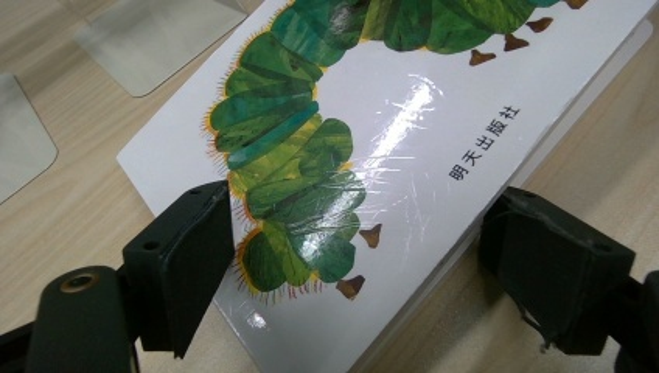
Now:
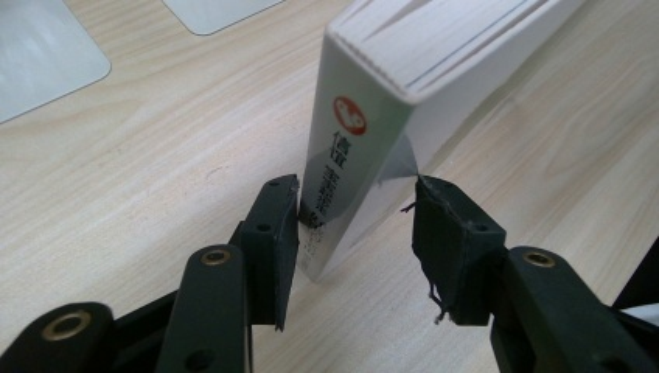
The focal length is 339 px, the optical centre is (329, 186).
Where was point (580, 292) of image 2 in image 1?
on the gripper
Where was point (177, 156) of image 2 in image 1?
[98, 232]
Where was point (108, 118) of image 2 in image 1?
[43, 207]
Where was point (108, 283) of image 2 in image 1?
out of view
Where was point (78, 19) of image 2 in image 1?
[42, 119]
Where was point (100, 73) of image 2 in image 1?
[47, 163]
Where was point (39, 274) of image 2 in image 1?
out of view
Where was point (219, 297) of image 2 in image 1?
on the gripper
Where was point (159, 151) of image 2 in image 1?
[81, 231]
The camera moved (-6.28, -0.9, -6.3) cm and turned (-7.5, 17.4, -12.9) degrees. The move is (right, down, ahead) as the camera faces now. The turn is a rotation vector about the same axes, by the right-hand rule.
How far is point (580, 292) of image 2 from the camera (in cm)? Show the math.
Match in image 1: it moves with the camera, so can't triangulate
Depth by eye ≈ 5.6 cm
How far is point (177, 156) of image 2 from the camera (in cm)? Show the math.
Match in image 1: (98, 232)
Lens distortion: small
Corrected for the turn = (98, 232) rotated by (7.5, -17.4, 12.9) degrees = (-100, 111)
Disparity in x = -100 − 177 = -277 px
Pixels from centre = -100 − 329 = -429 px
Depth = (focal length × move right − pixels from centre × move ahead) / disparity = (339 × (-6.28) − (-429) × (-6.3)) / (-277) = (-2128.92 − 2702.7) / (-277) = -4831.62 / (-277) = 17.4 cm
